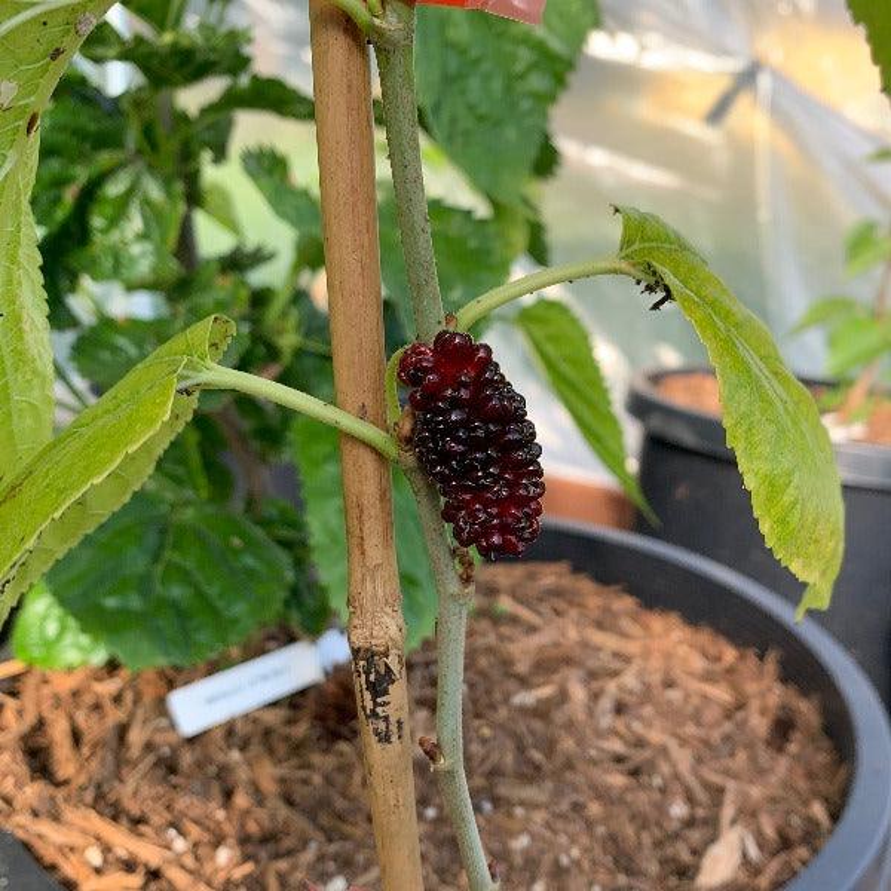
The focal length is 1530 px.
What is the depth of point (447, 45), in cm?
30.3
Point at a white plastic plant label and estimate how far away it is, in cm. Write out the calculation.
Pixel: (254, 683)
Edge pixels: (171, 717), (346, 645)
Size in pixels = √((346 - 171)² + (717 - 645)²) = 189 px
True size ≈ 4.7 cm
Distance = focal length × true size / size in pixels = 1530 × 4.7 / 189 = 38.0 cm
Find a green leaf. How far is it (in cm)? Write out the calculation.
Pixel: (755, 410)
Edge pixels: (651, 214), (829, 600)
Size in pixels = √((829 - 651)² + (600 - 214)²) = 425 px
True size ≈ 6.2 cm
Distance = focal length × true size / size in pixels = 1530 × 6.2 / 425 = 22.3 cm
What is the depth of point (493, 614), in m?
0.462
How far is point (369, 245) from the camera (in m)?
0.219
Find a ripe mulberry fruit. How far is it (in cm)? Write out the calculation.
Pixel: (474, 444)
Edge pixels: (438, 334), (516, 554)
Size in pixels = √((516 - 438)² + (554 - 334)²) = 233 px
True size ≈ 3.3 cm
Distance = focal length × true size / size in pixels = 1530 × 3.3 / 233 = 21.7 cm
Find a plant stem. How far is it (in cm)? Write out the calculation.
Pixel: (293, 403)
Edge pixels: (198, 370), (395, 443)
Size in pixels = √((395 - 198)² + (443 - 370)²) = 210 px
True size ≈ 2.9 cm
Distance = focal length × true size / size in pixels = 1530 × 2.9 / 210 = 21.1 cm
